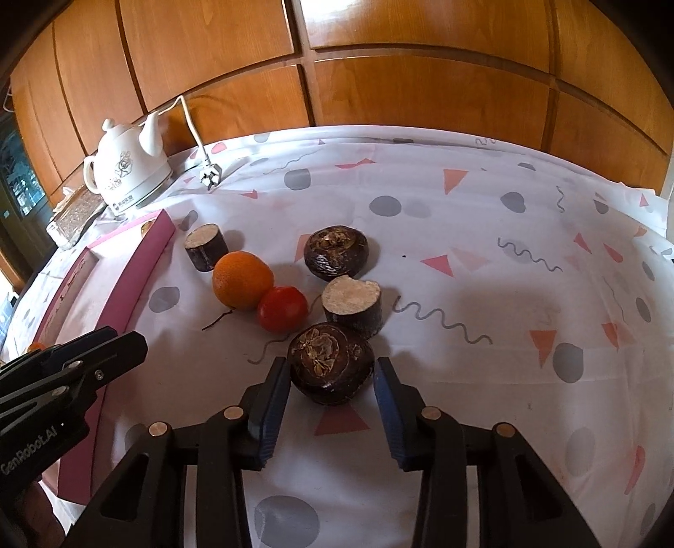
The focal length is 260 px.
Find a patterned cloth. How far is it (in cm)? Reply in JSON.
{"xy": [525, 275], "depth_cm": 16.2}
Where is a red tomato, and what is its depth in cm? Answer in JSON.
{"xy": [284, 307], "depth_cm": 14.7}
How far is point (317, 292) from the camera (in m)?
0.175
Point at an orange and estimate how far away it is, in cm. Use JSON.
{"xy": [242, 278], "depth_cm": 14.9}
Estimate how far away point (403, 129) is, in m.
0.314
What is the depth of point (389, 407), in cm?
8.8
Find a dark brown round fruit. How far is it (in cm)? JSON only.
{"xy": [331, 360], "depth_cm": 11.8}
